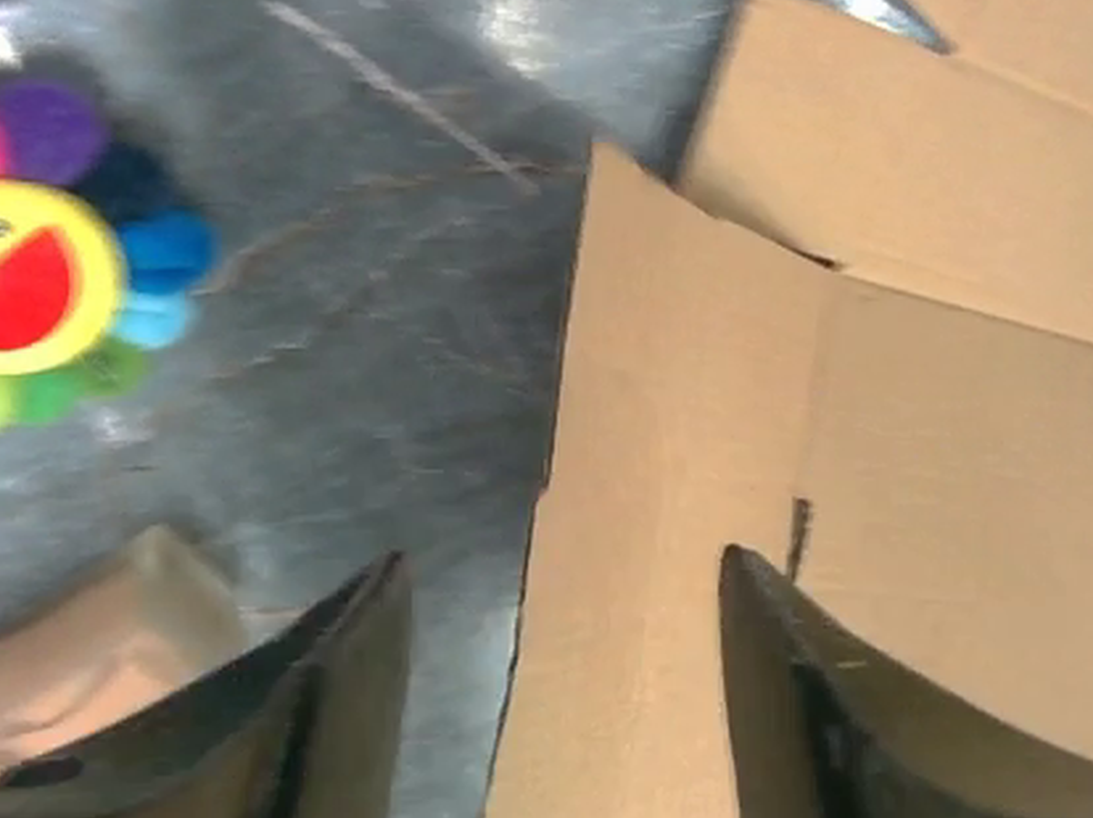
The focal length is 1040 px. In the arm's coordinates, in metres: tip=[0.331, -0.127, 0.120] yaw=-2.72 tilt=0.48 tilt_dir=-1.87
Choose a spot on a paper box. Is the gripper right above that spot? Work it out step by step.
Paper box: pixel (1009, 333)
Spot straight below the gripper: (413, 298)
Gap right in the picture: about 0.178 m
Gap up in the picture: about -0.037 m
Picture right, in the arm's axes = (cos(yaw), sin(yaw)) = (cos(-2.72), sin(-2.72)) = (-0.912, -0.409)
Picture up, in the arm's axes = (-sin(yaw), cos(yaw)) = (0.409, -0.912)
Move = gap right * picture right + gap up * picture up = 0.178 * (-0.912, -0.409) + (-0.037) * (0.409, -0.912) = (-0.177, -0.039) m
Target = tip + move = (0.331, -0.127) + (-0.177, -0.039) = (0.154, -0.166) m
Length of the move = sqrt((-0.177)^2 + (-0.039)^2) = 0.181 m
Lined up (within 0.02 m)? 0.181 >= 0.02, so no
